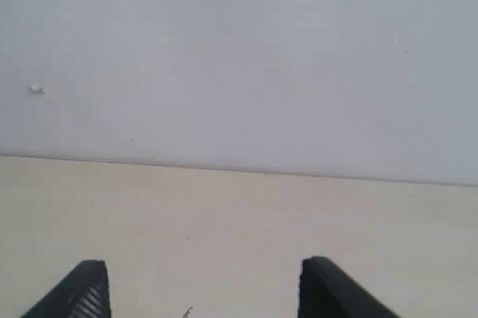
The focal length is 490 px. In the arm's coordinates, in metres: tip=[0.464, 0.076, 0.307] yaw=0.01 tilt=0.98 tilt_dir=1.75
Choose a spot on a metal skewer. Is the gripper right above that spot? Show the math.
Metal skewer: at (189, 310)
Spot straight below the gripper: below the picture
Error right in the picture ≈ -0.092 m
Error up in the picture ≈ 0.108 m
Picture right, in the arm's axes = (cos(yaw), sin(yaw)) = (cos(0.01), sin(0.01)) = (1.000, 0.010)
Picture up, in the arm's axes = (-sin(yaw), cos(yaw)) = (-0.010, 1.000)
Move = error right · picture right + error up · picture up = -0.092 · (1.000, 0.010) + 0.108 · (-0.010, 1.000) = (-0.093, 0.107) m
Target = tip + move = (0.464, 0.076) + (-0.093, 0.107) = (0.371, 0.183) m
Length of the move = √((-0.093)² + 0.107²) = 0.142 m
Lined up (within 0.02 m)? 0.142 ≥ 0.02, so no
